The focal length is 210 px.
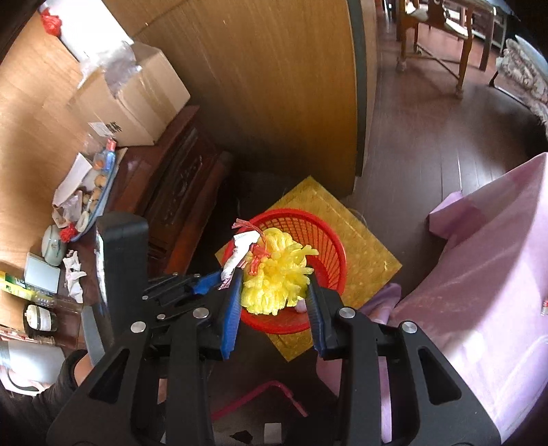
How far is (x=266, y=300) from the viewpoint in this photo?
112 millimetres

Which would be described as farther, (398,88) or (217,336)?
(398,88)

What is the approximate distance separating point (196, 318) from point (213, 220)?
79.9 centimetres

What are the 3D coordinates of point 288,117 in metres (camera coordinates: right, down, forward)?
(0.035, -0.259, 0.492)

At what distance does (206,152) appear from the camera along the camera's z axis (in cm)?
56.4

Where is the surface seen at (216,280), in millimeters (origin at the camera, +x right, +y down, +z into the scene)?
(-60, 62, 205)

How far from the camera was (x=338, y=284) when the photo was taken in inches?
11.66

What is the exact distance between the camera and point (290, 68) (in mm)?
346

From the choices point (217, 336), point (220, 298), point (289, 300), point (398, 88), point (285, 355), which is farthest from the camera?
point (398, 88)

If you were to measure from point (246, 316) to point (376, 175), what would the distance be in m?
0.670

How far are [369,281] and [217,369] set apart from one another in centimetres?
61.1

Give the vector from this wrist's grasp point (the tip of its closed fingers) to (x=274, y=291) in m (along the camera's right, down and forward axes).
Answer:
(-0.001, 0.004, -0.015)

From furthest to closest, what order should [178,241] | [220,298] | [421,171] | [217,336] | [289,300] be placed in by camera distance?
1. [421,171]
2. [178,241]
3. [289,300]
4. [220,298]
5. [217,336]

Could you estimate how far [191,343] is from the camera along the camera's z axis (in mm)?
58

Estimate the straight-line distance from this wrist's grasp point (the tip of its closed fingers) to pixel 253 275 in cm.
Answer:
1.9

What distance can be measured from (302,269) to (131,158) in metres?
0.575

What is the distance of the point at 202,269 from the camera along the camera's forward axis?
768 mm

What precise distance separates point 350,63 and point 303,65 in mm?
94

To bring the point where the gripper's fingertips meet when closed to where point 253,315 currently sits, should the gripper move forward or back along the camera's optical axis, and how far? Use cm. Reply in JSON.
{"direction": "forward", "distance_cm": 20.8}

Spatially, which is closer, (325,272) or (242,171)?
(325,272)

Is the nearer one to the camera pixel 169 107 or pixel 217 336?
pixel 217 336

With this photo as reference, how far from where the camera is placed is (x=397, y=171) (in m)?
0.692

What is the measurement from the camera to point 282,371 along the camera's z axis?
0.552 metres

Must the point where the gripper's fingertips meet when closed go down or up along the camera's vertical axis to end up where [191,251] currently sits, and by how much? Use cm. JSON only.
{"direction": "down", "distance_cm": 6.2}

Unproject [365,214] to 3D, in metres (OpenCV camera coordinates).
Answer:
(0.307, -0.016, 0.672)

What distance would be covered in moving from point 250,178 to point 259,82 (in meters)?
0.479

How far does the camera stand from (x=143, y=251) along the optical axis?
10.1 cm
